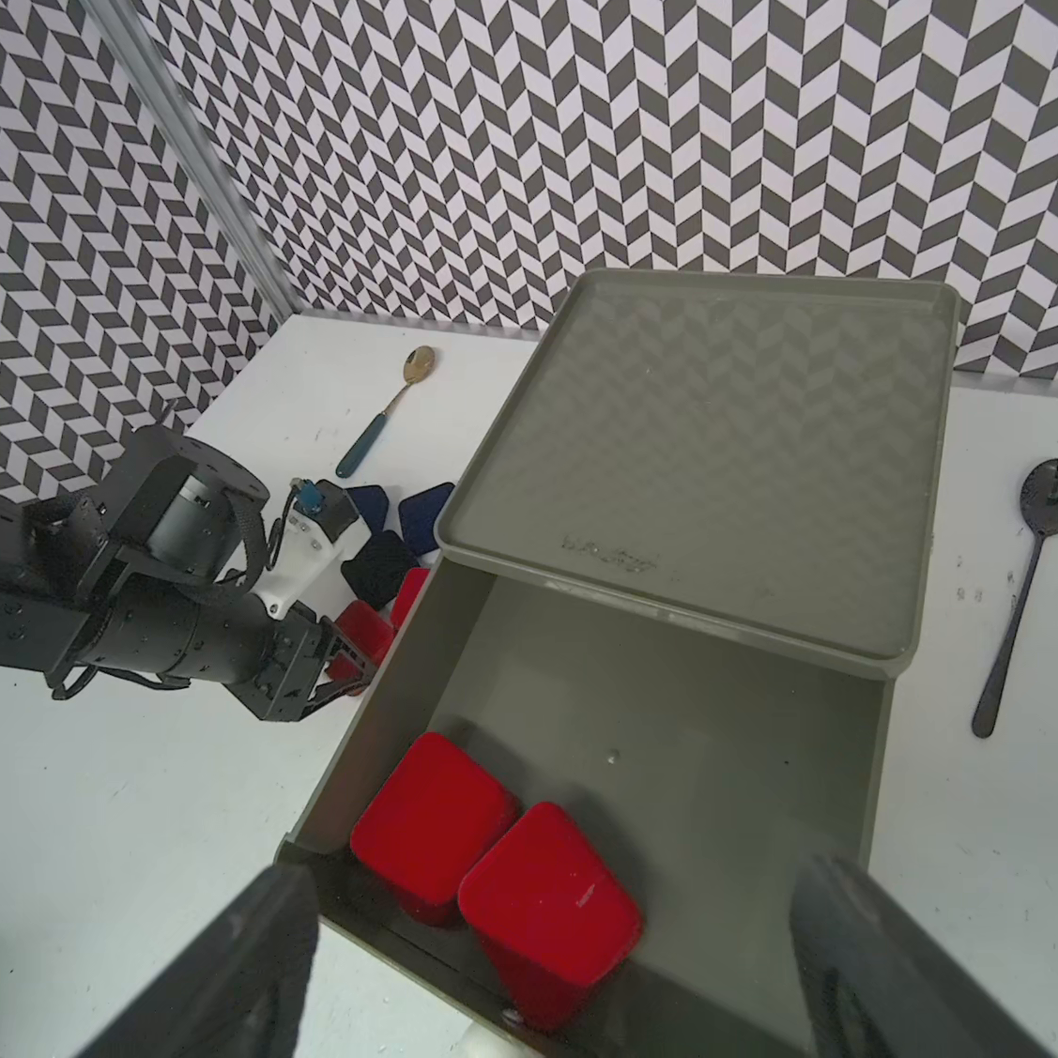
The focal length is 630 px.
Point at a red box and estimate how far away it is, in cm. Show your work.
Pixel: (551, 914)
Edge pixels: (491, 959), (608, 869)
Apparent span = √((608 - 491)² + (959 - 869)²) = 148 px
True span ≈ 5.2 cm
Distance = focal length × true span / apparent span = 630 × 5.2 / 148 = 22.1 cm
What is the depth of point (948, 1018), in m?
0.060
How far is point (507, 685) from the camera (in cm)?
29.9
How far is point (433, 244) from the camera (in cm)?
66.9
